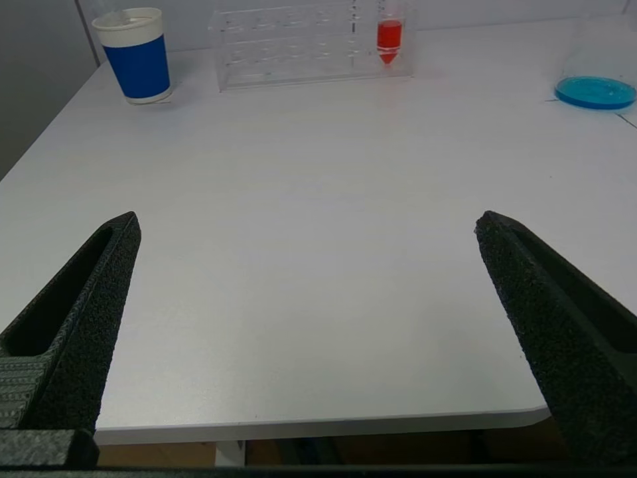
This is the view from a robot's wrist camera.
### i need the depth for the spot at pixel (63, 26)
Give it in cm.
65.7 cm

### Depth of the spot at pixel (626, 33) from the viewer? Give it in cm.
43.6 cm

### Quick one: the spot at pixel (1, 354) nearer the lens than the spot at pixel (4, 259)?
yes

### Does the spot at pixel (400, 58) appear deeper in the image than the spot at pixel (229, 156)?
yes

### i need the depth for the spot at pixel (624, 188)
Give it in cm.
35.7 cm

